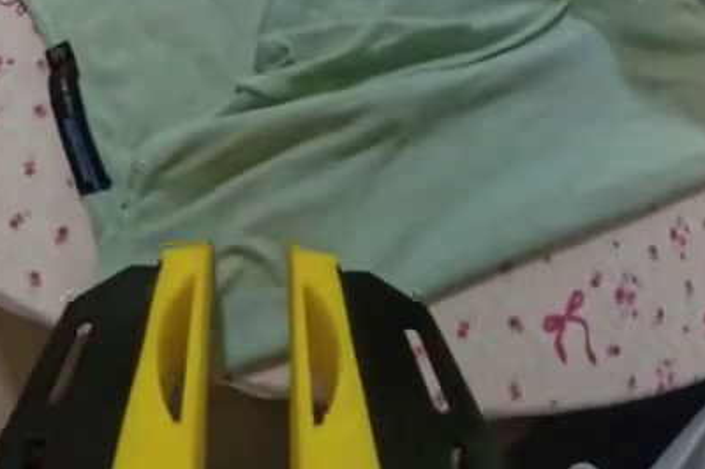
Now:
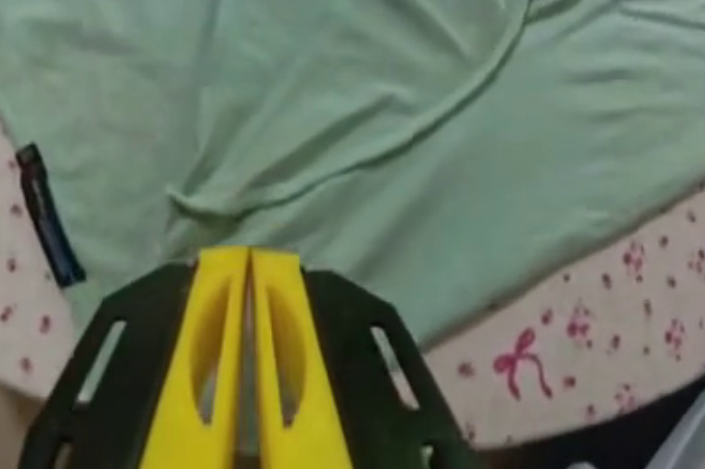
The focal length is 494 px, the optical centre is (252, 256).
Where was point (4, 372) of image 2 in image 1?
[8, 286]
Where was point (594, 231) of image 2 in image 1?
[644, 201]
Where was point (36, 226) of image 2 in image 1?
[60, 128]
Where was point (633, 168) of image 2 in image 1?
[681, 145]
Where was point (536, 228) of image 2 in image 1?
[589, 188]
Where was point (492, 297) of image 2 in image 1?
[544, 251]
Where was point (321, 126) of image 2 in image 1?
[379, 55]
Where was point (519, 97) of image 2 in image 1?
[576, 57]
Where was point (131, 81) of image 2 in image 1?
out of view
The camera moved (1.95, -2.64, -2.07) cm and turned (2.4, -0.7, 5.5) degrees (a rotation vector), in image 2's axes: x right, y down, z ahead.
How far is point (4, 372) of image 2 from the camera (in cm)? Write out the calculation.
In image 1: (8, 286)
Lens distortion: too large to triangulate
Depth by eye ≈ 22.7 cm
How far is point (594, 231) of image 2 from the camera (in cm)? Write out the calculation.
In image 1: (644, 201)
Lens distortion: too large to triangulate
Depth by eye ≈ 23.0 cm
